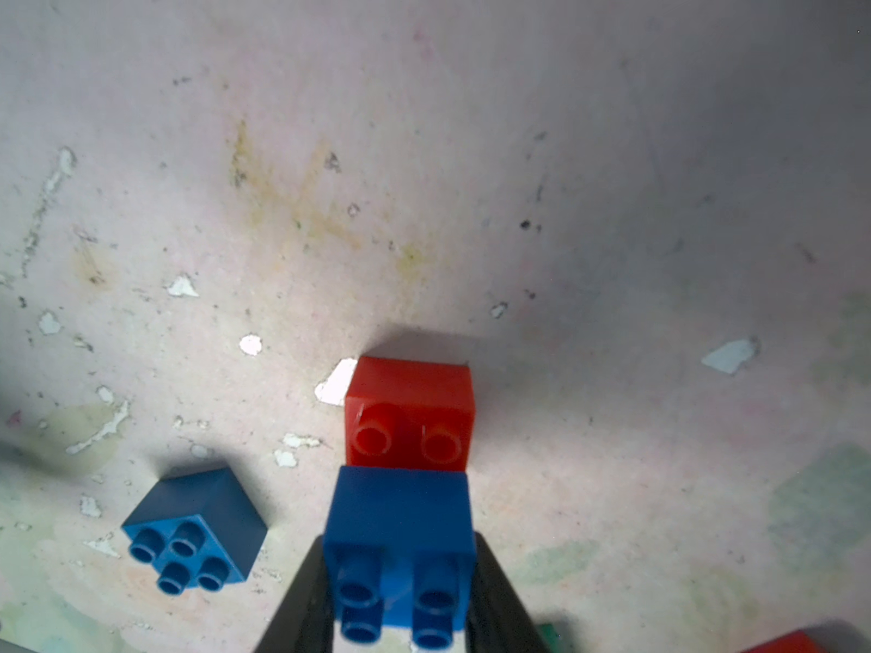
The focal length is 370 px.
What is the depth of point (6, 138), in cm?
9.3
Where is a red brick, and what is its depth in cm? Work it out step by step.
Pixel: (411, 412)
Edge pixels: (344, 410), (474, 420)
Size in the image = √((474 − 344)² + (420 − 410)²) = 130 px
Physical size ≈ 3.1 cm
Distance = focal length × physical size / size in the image = 370 × 3.1 / 130 = 8.8 cm
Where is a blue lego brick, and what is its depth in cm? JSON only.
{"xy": [400, 537], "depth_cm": 7.5}
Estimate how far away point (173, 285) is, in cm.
10.4
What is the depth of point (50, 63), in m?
0.085
